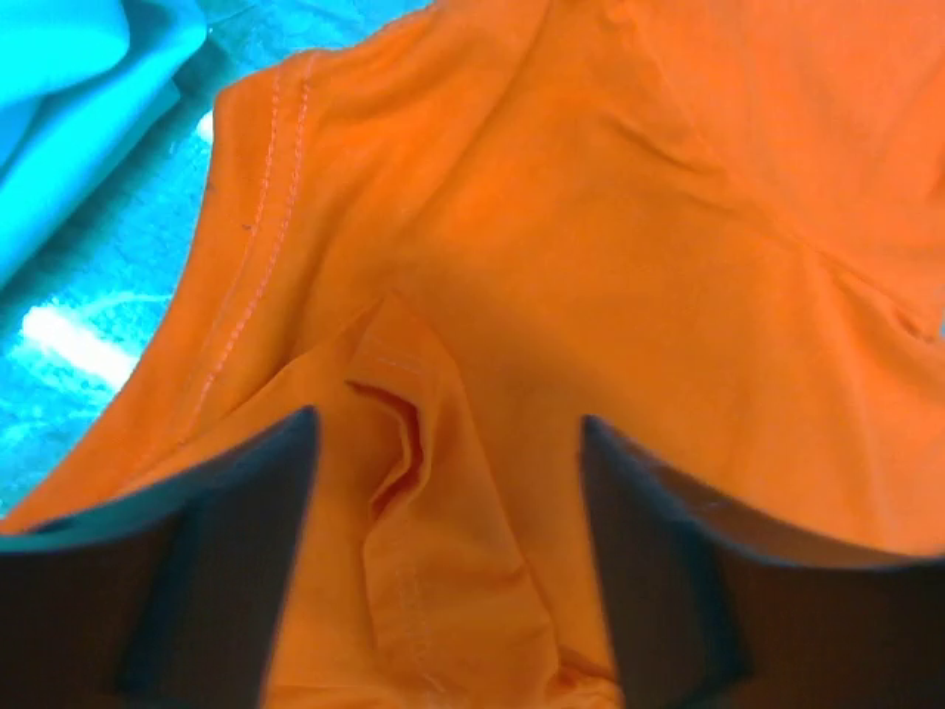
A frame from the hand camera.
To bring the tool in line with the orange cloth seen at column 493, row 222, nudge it right.
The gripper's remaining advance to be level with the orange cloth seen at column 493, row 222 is 8.1 cm.
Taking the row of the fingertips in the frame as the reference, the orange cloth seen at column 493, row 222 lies above it.
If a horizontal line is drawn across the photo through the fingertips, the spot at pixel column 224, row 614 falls below it.
